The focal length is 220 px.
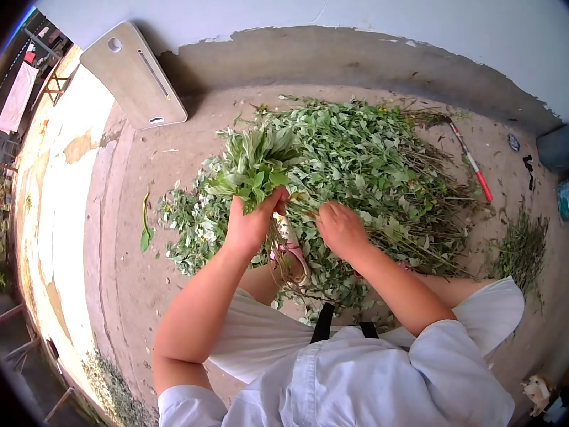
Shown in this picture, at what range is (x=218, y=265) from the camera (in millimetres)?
258

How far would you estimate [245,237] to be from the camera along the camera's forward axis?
265 mm

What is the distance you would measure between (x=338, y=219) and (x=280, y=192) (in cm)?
11.8

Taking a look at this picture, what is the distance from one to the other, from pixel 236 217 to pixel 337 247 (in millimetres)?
180

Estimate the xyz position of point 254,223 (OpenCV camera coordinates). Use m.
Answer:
(-0.037, 0.012, 0.267)

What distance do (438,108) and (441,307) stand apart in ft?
2.816

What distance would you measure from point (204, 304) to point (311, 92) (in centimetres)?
86.1

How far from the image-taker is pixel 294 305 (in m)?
0.725

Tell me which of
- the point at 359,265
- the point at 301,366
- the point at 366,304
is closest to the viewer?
the point at 301,366

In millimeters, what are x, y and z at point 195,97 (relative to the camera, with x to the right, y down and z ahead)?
(-438, -550, 878)

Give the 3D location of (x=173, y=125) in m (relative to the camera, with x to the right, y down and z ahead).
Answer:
(-0.550, -0.422, 0.899)

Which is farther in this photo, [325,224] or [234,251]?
[325,224]

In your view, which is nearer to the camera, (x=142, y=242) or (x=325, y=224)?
(x=325, y=224)

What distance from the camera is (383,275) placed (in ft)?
1.042

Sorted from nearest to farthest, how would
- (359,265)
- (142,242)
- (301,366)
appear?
(301,366) → (359,265) → (142,242)

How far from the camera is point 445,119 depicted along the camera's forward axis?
685 millimetres

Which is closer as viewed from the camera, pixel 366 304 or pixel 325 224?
pixel 325 224

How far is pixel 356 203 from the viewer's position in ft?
2.081

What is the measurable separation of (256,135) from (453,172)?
0.828 metres

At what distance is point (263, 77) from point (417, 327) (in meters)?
0.963

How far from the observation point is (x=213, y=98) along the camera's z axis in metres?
0.874

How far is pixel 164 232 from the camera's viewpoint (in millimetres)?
838

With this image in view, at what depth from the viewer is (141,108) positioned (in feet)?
2.577
